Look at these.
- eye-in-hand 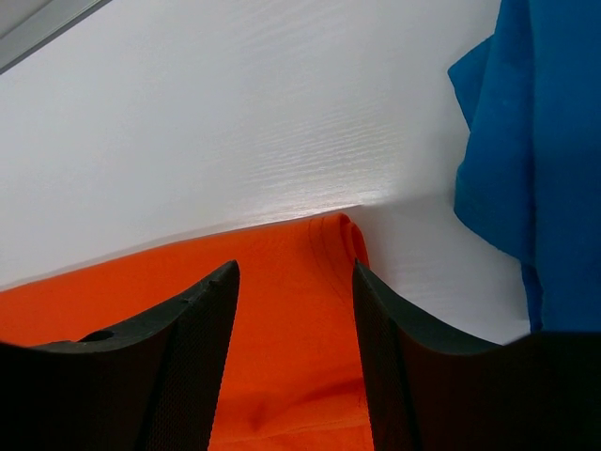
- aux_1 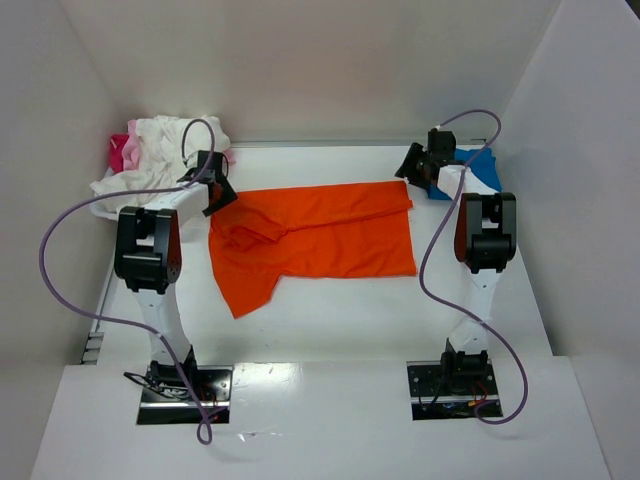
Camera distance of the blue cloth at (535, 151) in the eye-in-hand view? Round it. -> About 5 inches
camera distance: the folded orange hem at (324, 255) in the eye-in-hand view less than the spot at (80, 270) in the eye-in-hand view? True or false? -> True
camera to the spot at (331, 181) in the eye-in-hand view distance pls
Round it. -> About 8 inches
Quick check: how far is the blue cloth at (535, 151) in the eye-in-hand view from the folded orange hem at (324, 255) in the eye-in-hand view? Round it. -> About 4 inches
